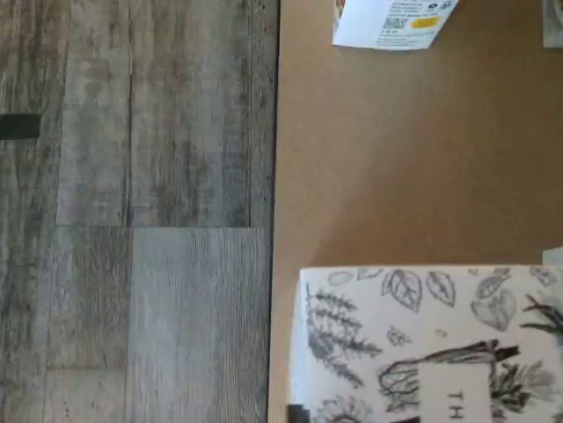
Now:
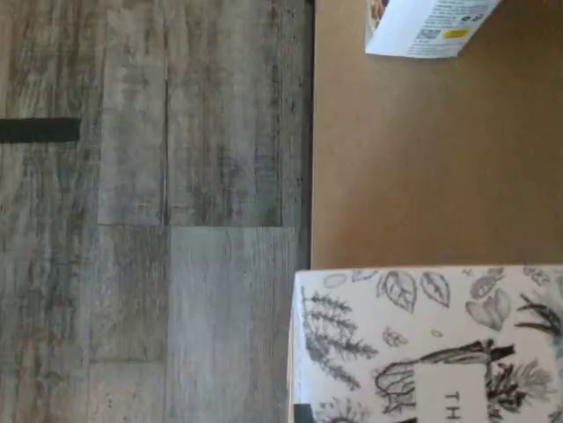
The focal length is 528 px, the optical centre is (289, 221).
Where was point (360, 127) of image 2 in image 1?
[326, 123]
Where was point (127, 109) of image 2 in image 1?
[89, 105]
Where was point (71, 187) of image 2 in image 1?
[30, 186]
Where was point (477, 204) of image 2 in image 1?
[449, 204]
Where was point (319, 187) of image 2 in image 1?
[282, 186]
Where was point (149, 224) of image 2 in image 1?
[110, 225]
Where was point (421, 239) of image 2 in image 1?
[389, 241]
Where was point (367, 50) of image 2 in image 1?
[334, 41]
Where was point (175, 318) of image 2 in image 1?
[137, 323]
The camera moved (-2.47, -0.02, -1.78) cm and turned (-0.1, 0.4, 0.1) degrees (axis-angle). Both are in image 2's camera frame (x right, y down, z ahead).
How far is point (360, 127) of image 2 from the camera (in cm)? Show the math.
Same point in image 1: (326, 123)
Lens distortion: small
With the camera's turn undone = (326, 123) rotated by (0.1, -0.4, -0.1) degrees = (322, 122)
Disparity in x = 322 − 360 = -38 px
Pixels from centre = 322 − 289 = 33 px
Depth = (focal length × move right − pixels from centre × move ahead) ÷ disparity = (528 × (-2.47) − 33 × (-1.78)) ÷ (-38) = (-1304.16 − (-58.74)) ÷ (-38) = -1245.42 ÷ (-38) = 32.8 cm
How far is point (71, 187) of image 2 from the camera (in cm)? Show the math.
Same point in image 1: (30, 186)
Lens distortion: small
With the camera's turn undone = (30, 186) rotated by (0.1, -0.4, -0.1) degrees = (25, 185)
Disparity in x = 25 − 71 = -46 px
Pixels from centre = 25 − 289 = -264 px
Depth = (focal length × move right − pixels from centre × move ahead) ÷ disparity = (528 × (-2.47) − (-264) × (-1.78)) ÷ (-46) = (-1304.16 − 469.92) ÷ (-46) = -1774.08 ÷ (-46) = 38.6 cm
